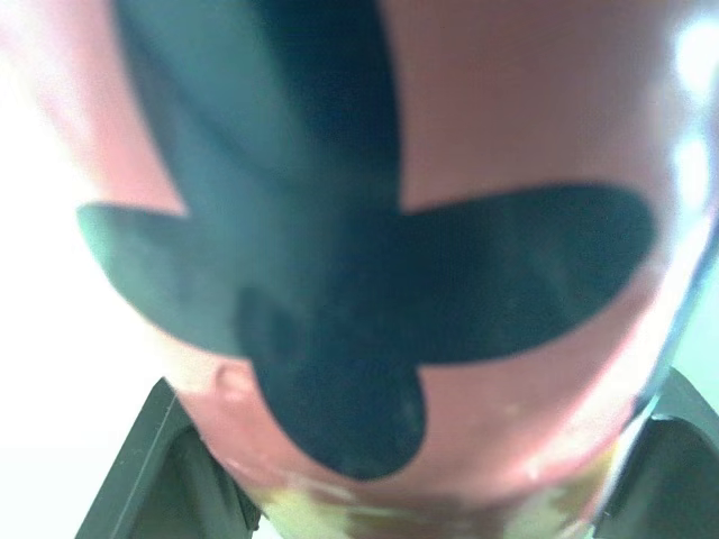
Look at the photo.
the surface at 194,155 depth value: 1.6 in
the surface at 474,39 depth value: 1.3 in
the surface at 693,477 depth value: 2.4 in
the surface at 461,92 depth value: 1.4 in
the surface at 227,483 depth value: 2.7 in
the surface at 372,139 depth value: 1.4 in
